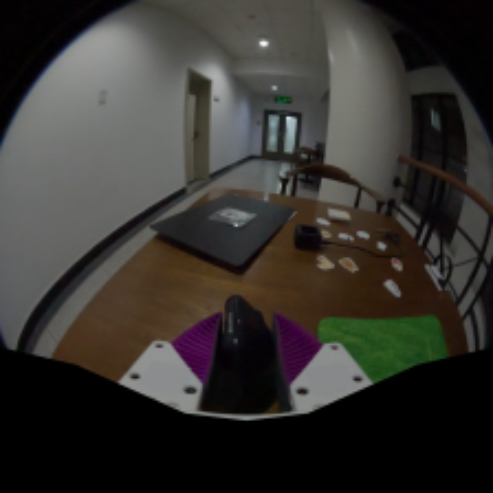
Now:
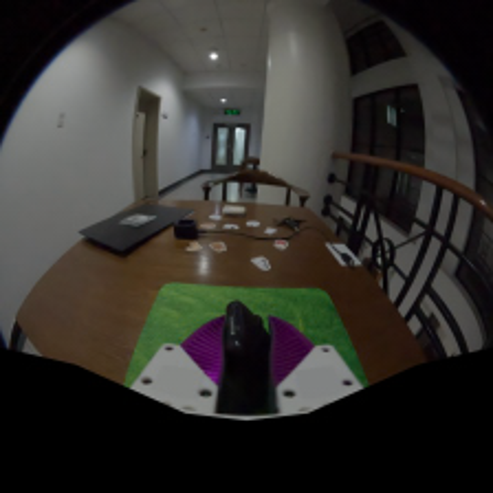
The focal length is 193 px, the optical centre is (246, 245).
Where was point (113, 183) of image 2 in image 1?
[163, 164]
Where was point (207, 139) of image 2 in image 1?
[258, 125]
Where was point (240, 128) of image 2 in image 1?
[291, 117]
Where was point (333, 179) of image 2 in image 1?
[398, 183]
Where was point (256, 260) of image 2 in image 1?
[387, 284]
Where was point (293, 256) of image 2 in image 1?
[410, 280]
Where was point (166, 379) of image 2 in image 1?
on the gripper
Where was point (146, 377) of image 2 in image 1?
on the gripper
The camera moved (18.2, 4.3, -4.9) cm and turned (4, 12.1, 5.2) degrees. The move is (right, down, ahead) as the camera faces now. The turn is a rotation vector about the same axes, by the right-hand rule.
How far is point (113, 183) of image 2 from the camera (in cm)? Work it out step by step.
Same point in image 1: (163, 164)
Lens distortion: too large to triangulate
Depth by eye ≈ 198.6 cm
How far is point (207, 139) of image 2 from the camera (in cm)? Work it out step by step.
Same point in image 1: (258, 125)
Lens distortion: too large to triangulate
Depth by eye ≈ 584.8 cm
